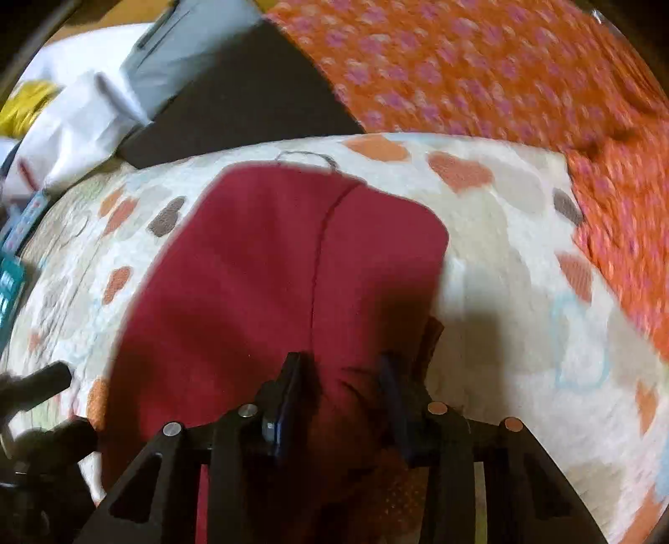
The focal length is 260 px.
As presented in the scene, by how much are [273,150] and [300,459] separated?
39.7 centimetres

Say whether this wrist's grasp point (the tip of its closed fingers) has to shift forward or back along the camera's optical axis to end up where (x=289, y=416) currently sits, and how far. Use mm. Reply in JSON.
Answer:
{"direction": "back", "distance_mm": 55}

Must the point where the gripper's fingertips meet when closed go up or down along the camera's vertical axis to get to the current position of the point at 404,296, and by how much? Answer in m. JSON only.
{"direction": "up", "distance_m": 0.036}

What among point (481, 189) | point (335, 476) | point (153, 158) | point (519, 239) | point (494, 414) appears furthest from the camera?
point (153, 158)

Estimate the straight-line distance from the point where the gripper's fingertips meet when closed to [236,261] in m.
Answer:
0.082

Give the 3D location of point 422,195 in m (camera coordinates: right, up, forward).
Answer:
(0.089, 0.104, 0.244)

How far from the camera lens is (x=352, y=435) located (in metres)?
0.090

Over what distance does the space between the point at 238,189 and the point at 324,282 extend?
0.107 metres

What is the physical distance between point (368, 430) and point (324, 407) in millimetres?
20

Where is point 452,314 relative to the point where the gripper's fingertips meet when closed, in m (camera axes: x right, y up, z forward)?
(0.083, 0.023, 0.044)

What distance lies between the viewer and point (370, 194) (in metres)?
0.148

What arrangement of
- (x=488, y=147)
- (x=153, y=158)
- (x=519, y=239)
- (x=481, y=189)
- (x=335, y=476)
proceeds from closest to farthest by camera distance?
(x=335, y=476)
(x=519, y=239)
(x=481, y=189)
(x=488, y=147)
(x=153, y=158)

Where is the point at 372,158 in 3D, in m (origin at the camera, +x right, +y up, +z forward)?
(0.046, 0.174, 0.293)

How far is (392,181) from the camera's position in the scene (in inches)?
10.26

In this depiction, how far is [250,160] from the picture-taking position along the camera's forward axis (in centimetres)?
33.7

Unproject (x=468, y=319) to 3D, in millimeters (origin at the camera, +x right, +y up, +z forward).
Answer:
(96, -17, 170)

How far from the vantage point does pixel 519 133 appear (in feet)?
0.984

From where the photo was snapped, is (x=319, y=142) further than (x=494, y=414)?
Yes

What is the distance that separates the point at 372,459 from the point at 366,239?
104mm

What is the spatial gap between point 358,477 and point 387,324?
6.7 centimetres

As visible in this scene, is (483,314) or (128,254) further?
(128,254)

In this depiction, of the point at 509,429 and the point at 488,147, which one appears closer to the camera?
the point at 509,429

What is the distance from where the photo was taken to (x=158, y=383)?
0.363ft

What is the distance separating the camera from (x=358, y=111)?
0.350m

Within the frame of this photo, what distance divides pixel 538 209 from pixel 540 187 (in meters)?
0.062

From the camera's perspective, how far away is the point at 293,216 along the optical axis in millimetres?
147

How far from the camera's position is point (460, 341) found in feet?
0.531
